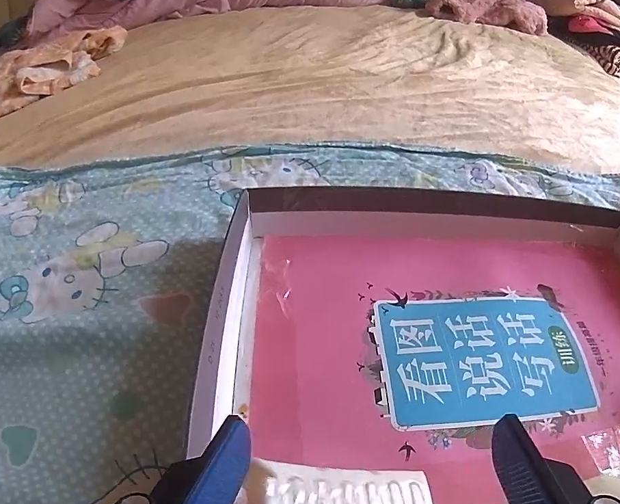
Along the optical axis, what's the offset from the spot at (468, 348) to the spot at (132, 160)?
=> 16.9 cm
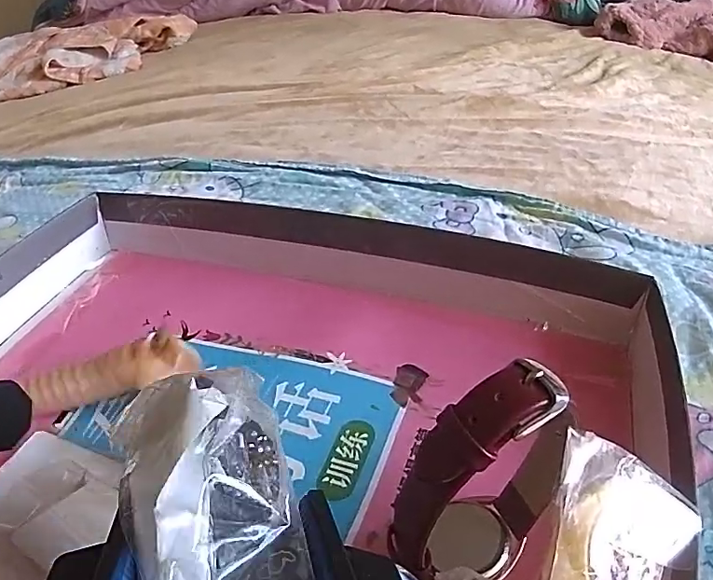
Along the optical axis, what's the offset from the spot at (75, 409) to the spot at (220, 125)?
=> 31.9 cm
